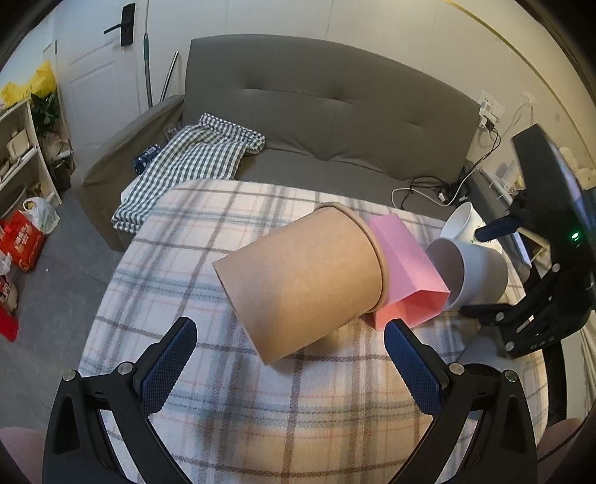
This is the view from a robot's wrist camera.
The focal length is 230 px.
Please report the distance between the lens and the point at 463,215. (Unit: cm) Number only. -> 23.9
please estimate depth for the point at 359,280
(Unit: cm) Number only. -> 12.4
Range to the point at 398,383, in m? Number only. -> 0.150
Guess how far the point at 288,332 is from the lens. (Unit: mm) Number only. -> 113
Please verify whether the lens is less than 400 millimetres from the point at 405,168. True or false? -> False
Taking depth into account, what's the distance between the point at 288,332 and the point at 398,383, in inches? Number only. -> 4.6
